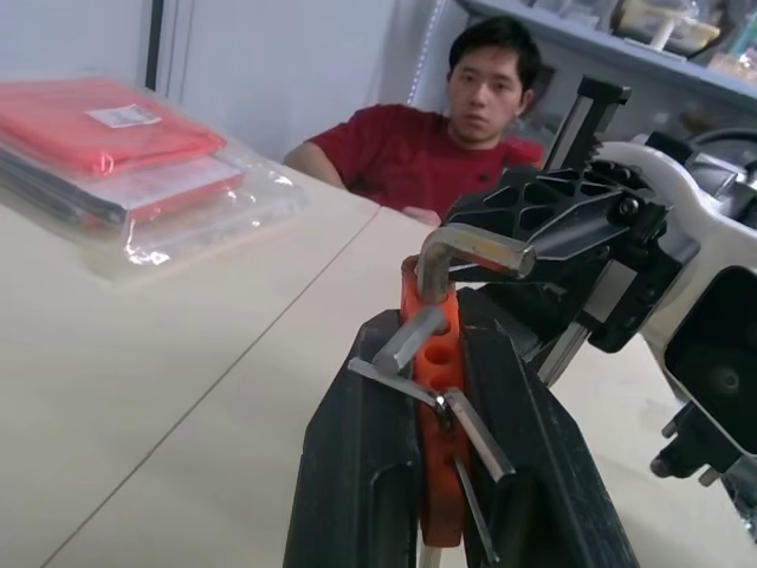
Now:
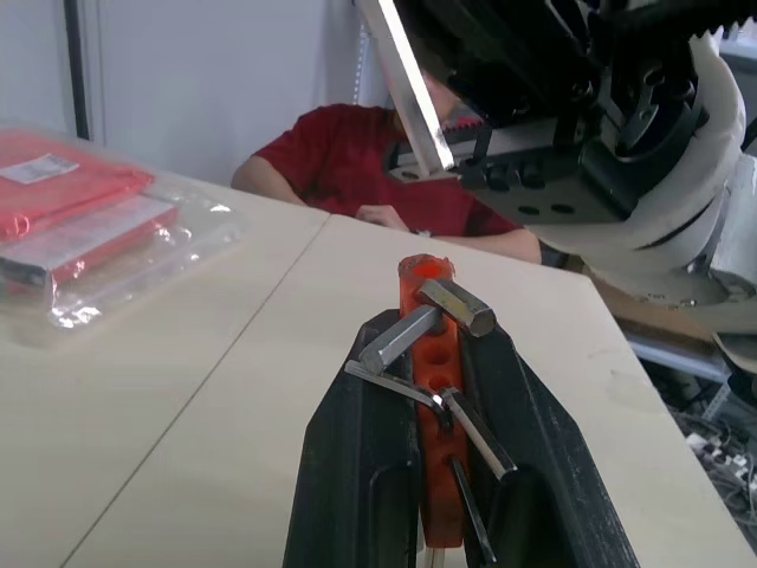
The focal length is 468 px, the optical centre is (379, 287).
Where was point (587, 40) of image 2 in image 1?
moved
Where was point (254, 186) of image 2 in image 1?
[307, 170]
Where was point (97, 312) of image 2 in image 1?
[166, 257]
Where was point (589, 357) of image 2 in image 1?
[624, 382]
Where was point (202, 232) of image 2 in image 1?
[265, 200]
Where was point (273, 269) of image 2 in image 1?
[326, 247]
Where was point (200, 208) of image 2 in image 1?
[265, 178]
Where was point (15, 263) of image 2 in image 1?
[98, 198]
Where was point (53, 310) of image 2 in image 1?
[127, 247]
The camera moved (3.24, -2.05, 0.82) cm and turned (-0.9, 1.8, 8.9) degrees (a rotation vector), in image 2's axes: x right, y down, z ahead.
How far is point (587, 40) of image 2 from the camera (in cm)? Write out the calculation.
In image 1: it moved, so can't triangulate
Depth ~ 9.3 cm
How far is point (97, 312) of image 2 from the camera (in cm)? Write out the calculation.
In image 1: (166, 257)
Lens distortion: small
Corrected for the turn = (166, 257) rotated by (0.9, -1.8, -8.9) degrees = (145, 284)
Parallax in x = 145 - 97 = 48 px
Pixels from centre = 145 - 379 = -234 px
Depth = (focal length * move right - pixels from centre * move ahead) / parallax = (468 * 3.24 - (-234) * 0.82) / 48 = (1516.32 - (-191.88)) / 48 = 1708.2 / 48 = 35.6 cm
